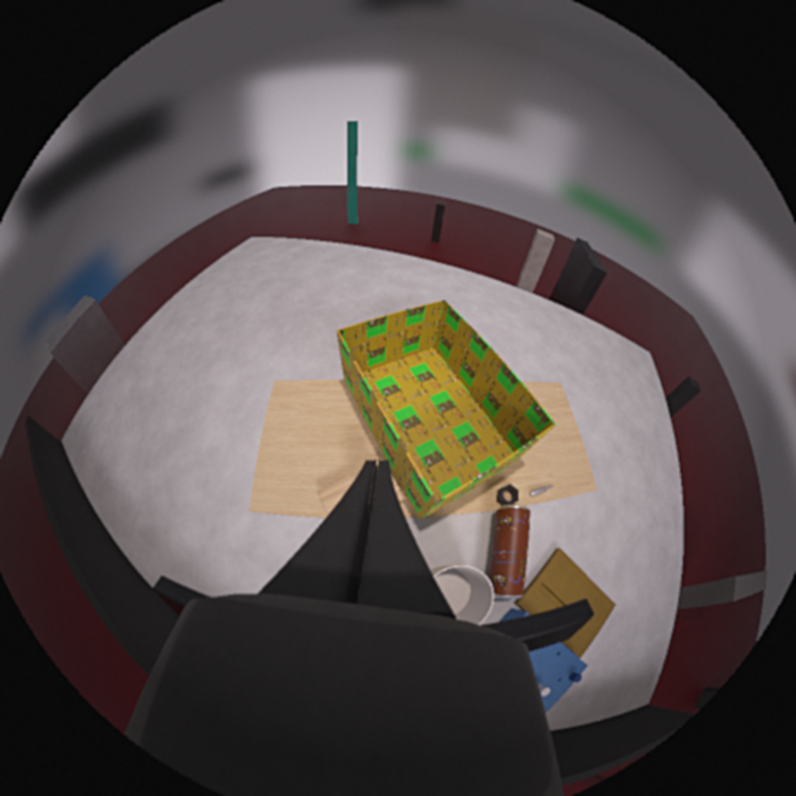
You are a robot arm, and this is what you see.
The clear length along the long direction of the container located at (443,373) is 275 mm.
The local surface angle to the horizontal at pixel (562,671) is 1 deg.
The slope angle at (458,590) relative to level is 0 deg.
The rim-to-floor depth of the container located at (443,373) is 122 mm.
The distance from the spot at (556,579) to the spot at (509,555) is 121 mm.
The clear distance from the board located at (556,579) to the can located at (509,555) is 16 mm.
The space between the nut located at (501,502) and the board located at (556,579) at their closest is 112 mm.
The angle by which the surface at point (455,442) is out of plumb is 90 deg.
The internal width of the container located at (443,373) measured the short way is 194 mm.
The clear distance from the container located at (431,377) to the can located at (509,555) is 47 mm.
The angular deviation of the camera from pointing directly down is 34 deg.
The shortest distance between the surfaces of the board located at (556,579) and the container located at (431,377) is 168 mm.
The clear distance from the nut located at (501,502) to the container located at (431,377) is 23 mm.
